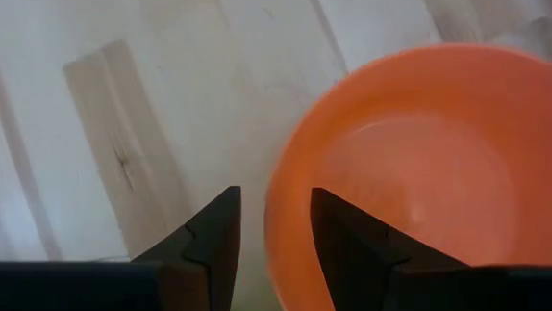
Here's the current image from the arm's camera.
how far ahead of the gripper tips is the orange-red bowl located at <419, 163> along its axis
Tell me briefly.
Estimated 29 mm.
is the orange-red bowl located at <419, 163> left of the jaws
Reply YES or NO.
NO
